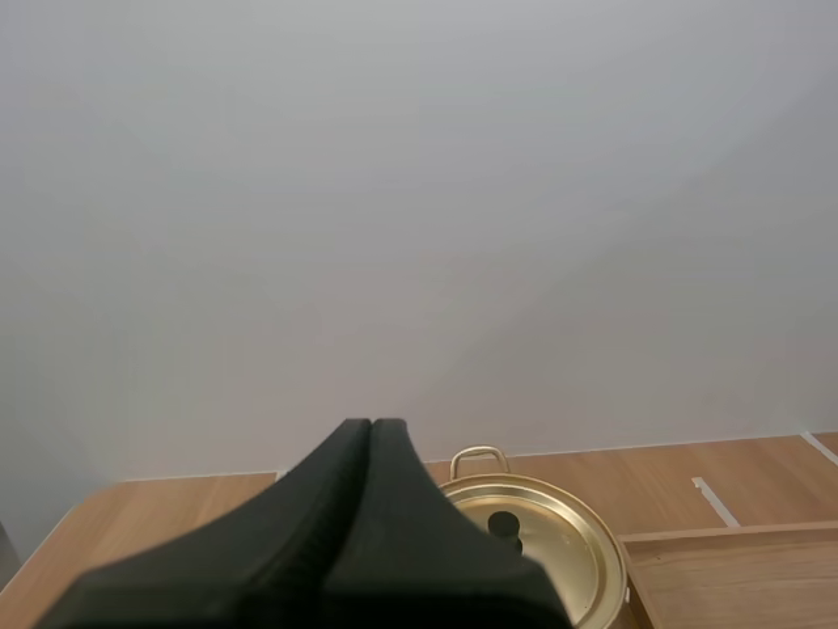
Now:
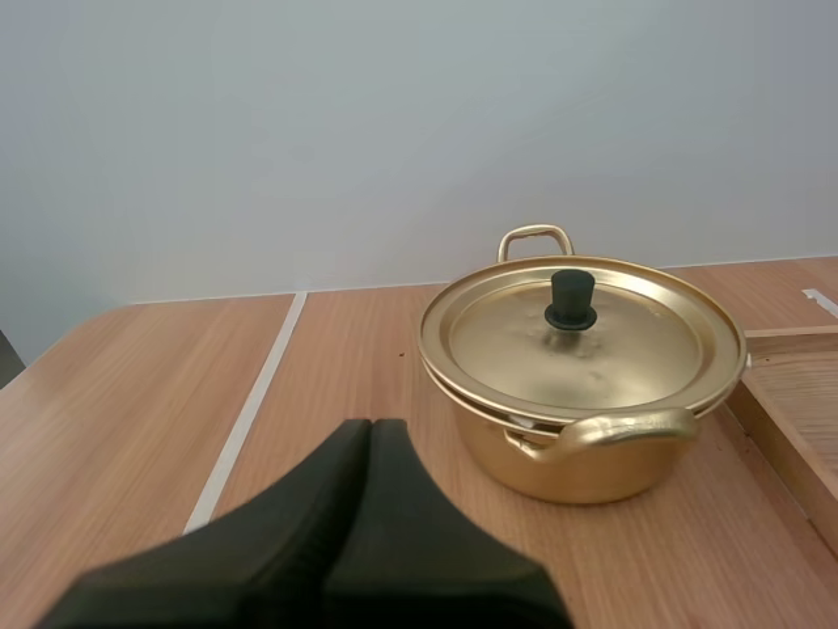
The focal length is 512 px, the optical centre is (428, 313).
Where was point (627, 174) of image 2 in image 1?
[553, 383]
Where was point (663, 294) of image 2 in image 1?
[574, 517]
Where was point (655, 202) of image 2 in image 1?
[576, 403]
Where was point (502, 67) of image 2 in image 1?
[453, 309]
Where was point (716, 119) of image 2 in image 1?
[618, 346]
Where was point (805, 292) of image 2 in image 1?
[694, 481]
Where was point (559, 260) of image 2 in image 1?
[497, 477]
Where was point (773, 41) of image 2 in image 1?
[653, 296]
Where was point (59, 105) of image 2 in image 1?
[87, 326]
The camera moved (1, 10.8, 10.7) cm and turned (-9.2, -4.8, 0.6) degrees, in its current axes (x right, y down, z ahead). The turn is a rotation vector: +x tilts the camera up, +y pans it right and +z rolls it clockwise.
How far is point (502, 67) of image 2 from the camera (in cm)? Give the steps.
Match in image 1: (453, 309)
Lens distortion: small
With the camera's turn undone = (453, 309) rotated by (9.2, 4.8, -0.6) degrees = (497, 225)
Parallax in y = 225 - 67 = 158 px
Pixels from centre = 225 - 313 = -88 px
Depth = (focal length × move down - pixels from centre × move ahead) / parallax = (512 × 10.8 - (-88) × 10.7) / 158 = (5529.6 - (-941.6)) / 158 = 6471.2 / 158 = 41.0 cm
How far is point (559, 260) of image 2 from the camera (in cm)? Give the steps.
Match in image 1: (497, 477)
Lens distortion: small
With the camera's turn undone = (497, 477) rotated by (9.2, 4.8, -0.6) degrees = (539, 391)
Parallax in y = 391 - 260 = 131 px
Pixels from centre = 391 - 313 = 78 px
Depth = (focal length × move down - pixels from centre × move ahead) / parallax = (512 × 10.8 - 78 × 10.7) / 131 = (5529.6 - 834.6) / 131 = 4695 / 131 = 35.8 cm
